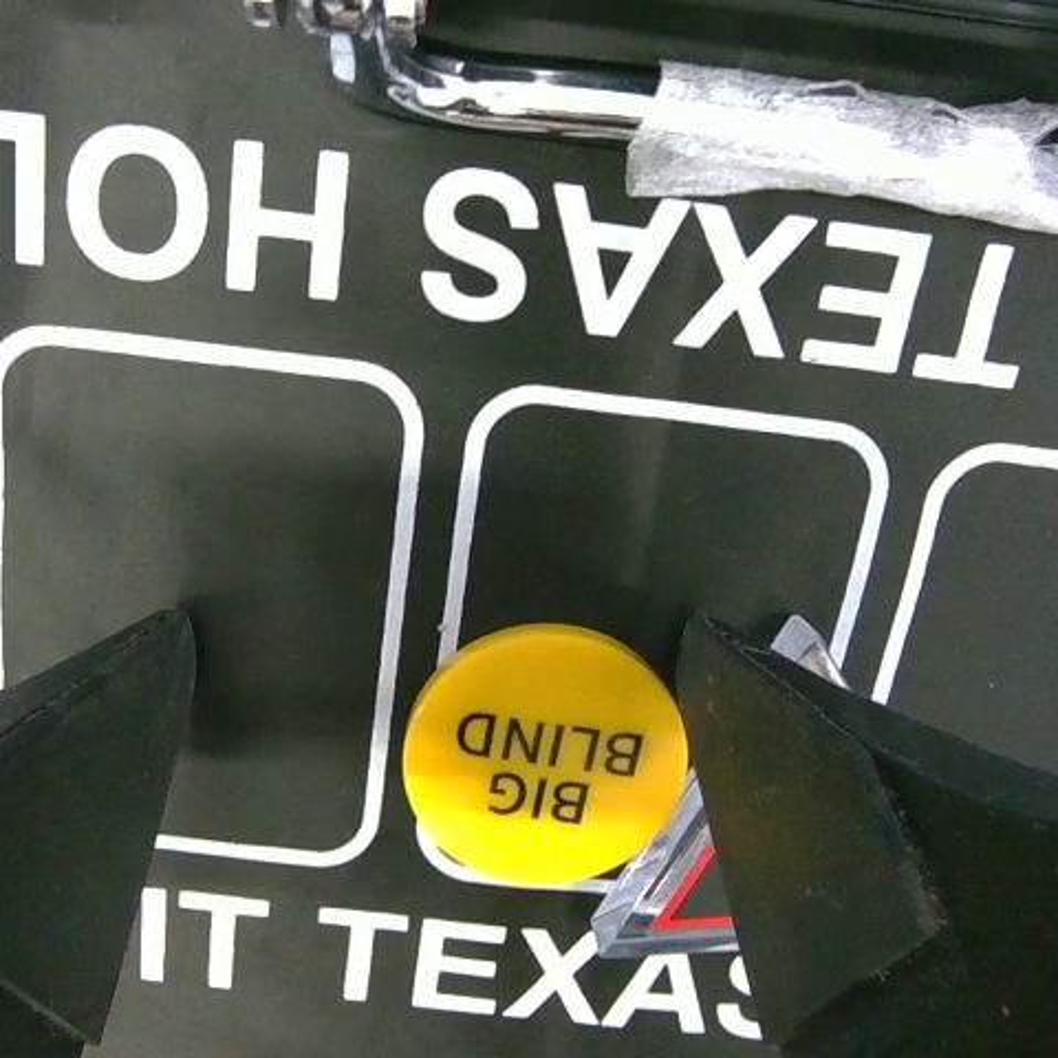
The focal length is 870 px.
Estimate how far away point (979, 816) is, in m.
0.066
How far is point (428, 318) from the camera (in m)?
0.137
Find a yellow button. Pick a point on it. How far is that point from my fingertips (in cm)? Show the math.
Where the fingertips would meet: at (436, 635), depth ≈ 14.9 cm
Yellow button: at (543, 739), depth ≈ 14.6 cm
Forward = object depth - fingertip depth = 14.6 - 14.9 = -0.3 cm
Right of the fingertips ≈ 1.8 cm
Down from the fingertips ≈ 1.7 cm
Distance = sqrt(forward^2 + right^2 + down^2) = sqrt((-0.3)^2 + 1.8^2 + 1.7^2) = 2.5 cm
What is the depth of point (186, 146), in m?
0.130
